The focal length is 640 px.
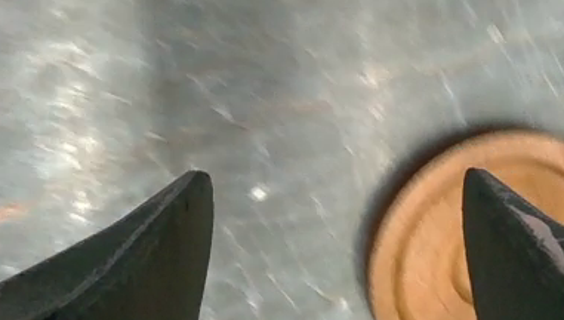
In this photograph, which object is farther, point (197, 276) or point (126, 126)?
point (126, 126)

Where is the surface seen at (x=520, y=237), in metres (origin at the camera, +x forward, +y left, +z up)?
(0.099, -0.038, -0.012)

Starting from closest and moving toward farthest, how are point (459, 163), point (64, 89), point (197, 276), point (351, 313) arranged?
point (197, 276)
point (64, 89)
point (459, 163)
point (351, 313)

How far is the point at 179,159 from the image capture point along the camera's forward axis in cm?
22.9

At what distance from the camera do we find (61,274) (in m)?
0.092

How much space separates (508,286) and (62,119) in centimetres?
16.2

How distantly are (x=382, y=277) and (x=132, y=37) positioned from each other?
0.411ft

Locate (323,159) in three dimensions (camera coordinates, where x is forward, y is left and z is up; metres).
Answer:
(0.237, -0.016, 0.000)

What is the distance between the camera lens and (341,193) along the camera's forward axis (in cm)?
24.2

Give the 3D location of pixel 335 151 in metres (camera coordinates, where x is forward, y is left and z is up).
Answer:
(0.236, -0.020, 0.003)

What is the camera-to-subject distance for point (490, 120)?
9.51 inches

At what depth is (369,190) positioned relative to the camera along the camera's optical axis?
9.57 inches

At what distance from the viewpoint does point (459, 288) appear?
25.6 centimetres

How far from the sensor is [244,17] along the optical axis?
0.711ft

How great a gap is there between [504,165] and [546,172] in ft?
0.065

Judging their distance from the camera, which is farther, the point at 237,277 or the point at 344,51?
the point at 237,277

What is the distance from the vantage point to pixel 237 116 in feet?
0.745

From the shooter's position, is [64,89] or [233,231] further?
[233,231]

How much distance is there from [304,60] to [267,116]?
0.94 inches

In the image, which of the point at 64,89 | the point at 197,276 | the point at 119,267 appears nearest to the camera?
the point at 119,267

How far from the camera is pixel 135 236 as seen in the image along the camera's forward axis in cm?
10.6

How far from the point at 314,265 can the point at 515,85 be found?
0.104m

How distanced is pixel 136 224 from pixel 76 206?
0.415ft
